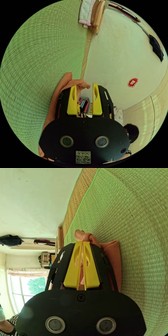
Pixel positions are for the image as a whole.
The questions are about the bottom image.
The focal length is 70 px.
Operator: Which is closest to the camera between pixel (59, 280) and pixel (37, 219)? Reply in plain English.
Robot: In the comparison between pixel (59, 280) and pixel (37, 219), the closer to the camera is pixel (59, 280).
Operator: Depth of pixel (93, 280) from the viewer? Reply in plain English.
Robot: Relative to the camera, pixel (93, 280) sits at a depth of 0.068 m.
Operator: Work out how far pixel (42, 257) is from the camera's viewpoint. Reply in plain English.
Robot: Pixel (42, 257) sits 2.258 m from the camera.
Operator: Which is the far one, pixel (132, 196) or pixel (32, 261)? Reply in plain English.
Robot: Of the pair pixel (132, 196) and pixel (32, 261), the one farther out is pixel (32, 261).
